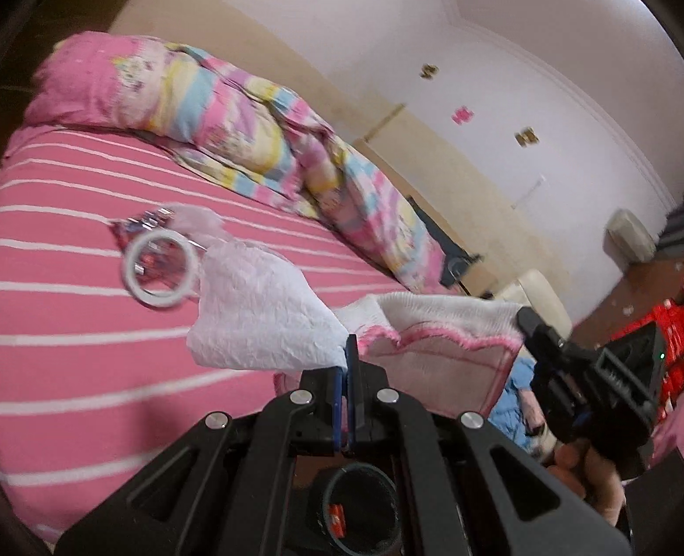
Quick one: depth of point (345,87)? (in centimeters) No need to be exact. 187
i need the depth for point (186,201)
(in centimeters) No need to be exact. 47
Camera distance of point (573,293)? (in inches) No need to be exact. 52
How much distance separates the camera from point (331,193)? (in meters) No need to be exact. 0.86
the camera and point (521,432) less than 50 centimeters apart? No
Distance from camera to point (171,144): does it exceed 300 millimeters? Yes
